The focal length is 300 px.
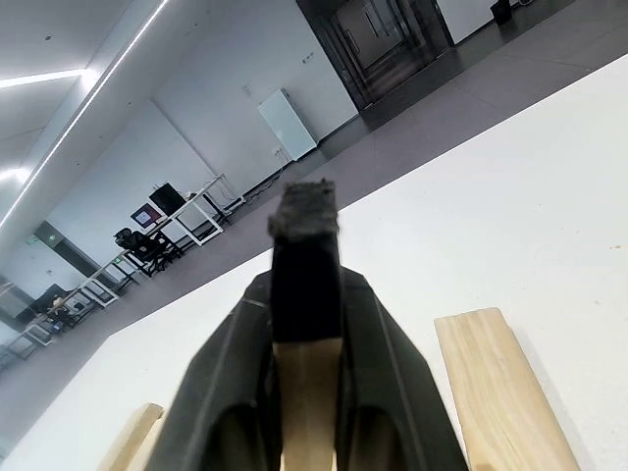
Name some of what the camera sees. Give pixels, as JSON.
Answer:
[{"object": "bar", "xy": [305, 246]}]

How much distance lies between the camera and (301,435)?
0.235 feet

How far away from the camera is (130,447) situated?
0.29 metres

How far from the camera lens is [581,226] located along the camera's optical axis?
7.89 inches

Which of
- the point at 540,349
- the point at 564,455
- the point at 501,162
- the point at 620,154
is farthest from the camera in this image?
the point at 501,162

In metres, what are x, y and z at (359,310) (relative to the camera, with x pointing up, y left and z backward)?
(-0.014, -0.011, -0.071)

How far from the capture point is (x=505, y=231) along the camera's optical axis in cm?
23.8

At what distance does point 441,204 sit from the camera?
1.053ft

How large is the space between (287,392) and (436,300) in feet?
0.61

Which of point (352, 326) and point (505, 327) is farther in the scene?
point (505, 327)

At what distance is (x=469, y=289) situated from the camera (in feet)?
0.71

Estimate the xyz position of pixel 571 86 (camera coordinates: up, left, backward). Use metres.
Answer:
(0.194, -0.303, -0.344)

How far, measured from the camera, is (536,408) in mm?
123

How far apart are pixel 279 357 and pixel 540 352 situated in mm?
158

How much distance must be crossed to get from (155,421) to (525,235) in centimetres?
39.0

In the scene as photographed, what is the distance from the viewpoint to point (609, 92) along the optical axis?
0.29 m

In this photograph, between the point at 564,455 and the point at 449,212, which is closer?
the point at 564,455
